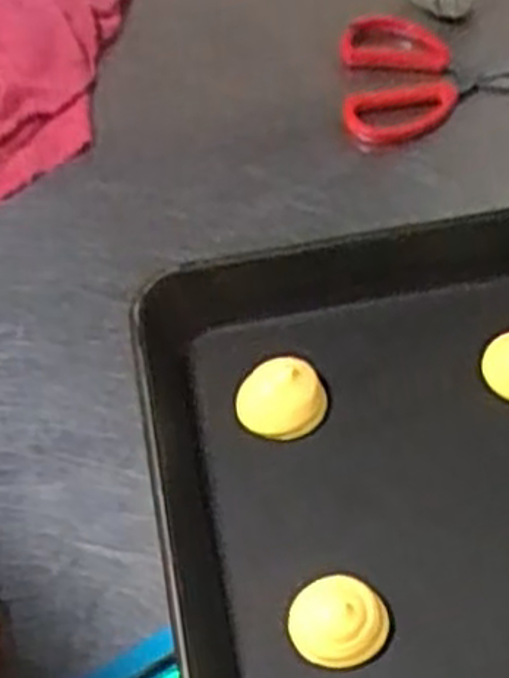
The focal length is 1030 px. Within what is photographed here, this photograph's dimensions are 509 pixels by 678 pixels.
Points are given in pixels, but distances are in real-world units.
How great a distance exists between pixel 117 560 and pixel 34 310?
167 mm

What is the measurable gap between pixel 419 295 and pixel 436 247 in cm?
2.1

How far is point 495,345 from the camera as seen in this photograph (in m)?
0.40

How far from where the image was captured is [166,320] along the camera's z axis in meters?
0.40

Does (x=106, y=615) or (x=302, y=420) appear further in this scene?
(x=106, y=615)

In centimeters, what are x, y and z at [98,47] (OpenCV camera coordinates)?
(-10.5, -19.5, 74.1)

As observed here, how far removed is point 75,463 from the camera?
533 millimetres

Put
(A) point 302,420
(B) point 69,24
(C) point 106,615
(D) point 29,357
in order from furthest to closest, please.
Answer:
(B) point 69,24 > (D) point 29,357 > (C) point 106,615 > (A) point 302,420

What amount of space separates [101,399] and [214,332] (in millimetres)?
153

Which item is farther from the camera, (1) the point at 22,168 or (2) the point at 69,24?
(2) the point at 69,24

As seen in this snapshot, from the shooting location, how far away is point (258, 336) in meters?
0.41

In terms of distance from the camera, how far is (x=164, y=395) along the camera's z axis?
0.39 meters

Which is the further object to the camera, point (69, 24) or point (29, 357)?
point (69, 24)

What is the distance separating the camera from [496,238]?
414 millimetres

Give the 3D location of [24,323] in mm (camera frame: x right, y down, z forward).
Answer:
(-128, -7, 586)

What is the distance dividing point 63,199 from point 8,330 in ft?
0.32

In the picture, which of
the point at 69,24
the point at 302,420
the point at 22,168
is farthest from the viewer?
the point at 69,24

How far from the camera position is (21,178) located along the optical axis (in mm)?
655

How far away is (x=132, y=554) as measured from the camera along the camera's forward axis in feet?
1.63

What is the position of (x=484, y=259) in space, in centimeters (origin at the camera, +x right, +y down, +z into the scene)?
(9.3, -3.1, 41.9)

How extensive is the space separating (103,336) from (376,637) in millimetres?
288

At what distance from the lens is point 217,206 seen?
2.053ft

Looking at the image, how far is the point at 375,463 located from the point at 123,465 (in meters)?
0.18
